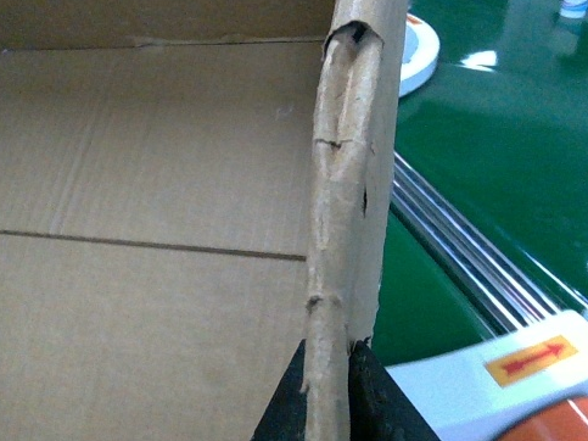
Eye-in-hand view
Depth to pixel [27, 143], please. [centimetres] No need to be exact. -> The camera is 32cm from pixel [27, 143].
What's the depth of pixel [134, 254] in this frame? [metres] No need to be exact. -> 0.28m from the camera.
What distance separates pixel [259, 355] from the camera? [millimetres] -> Maybe 241mm.
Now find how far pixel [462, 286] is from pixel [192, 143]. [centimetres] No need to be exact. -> approx 37cm
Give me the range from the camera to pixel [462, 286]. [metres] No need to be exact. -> The camera is 0.55m from pixel [462, 286].
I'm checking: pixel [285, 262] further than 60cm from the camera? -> No.
